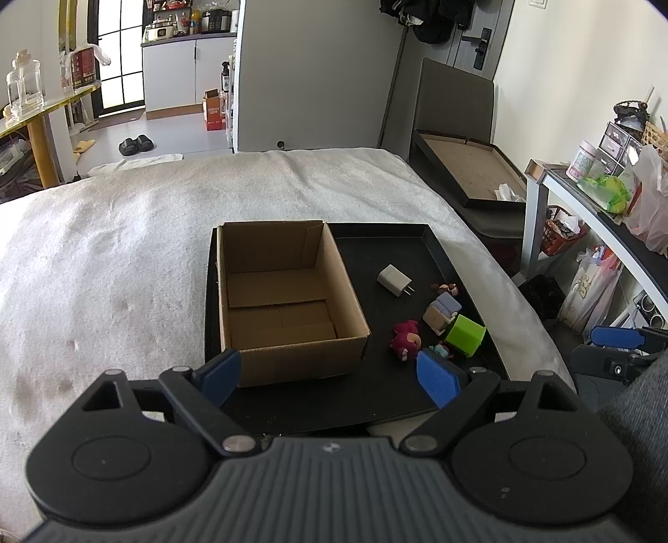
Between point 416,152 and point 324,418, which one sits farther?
point 416,152

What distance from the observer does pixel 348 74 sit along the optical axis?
1.468 meters

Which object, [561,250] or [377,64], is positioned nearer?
[561,250]

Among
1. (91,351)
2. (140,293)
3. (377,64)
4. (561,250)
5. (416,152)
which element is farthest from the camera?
(377,64)

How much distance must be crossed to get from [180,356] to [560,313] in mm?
936

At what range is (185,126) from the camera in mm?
2062

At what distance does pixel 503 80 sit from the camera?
2.877ft

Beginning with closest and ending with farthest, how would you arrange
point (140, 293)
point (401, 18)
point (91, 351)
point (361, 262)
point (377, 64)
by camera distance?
point (91, 351)
point (140, 293)
point (361, 262)
point (401, 18)
point (377, 64)

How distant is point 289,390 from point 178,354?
0.484 feet

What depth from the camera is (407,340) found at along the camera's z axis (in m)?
0.390

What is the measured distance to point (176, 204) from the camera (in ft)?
1.946

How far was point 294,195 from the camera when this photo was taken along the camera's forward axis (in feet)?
2.181

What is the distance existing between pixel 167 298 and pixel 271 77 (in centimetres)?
143.3

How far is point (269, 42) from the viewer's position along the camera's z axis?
3.974 ft

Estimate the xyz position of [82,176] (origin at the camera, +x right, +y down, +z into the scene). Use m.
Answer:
(-1.573, -0.644, 1.443)

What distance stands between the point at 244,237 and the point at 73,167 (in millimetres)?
1885

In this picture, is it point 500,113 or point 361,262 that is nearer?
point 361,262

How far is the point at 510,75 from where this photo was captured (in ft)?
2.748

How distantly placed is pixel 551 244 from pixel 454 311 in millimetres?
480

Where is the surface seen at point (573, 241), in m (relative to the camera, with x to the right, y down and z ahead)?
(0.671, -0.098, 0.650)

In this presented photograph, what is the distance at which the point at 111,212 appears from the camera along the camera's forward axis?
22.15 inches

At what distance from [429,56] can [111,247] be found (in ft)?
5.205

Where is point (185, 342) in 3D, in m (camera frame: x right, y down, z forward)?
(-0.184, 0.084, 0.365)
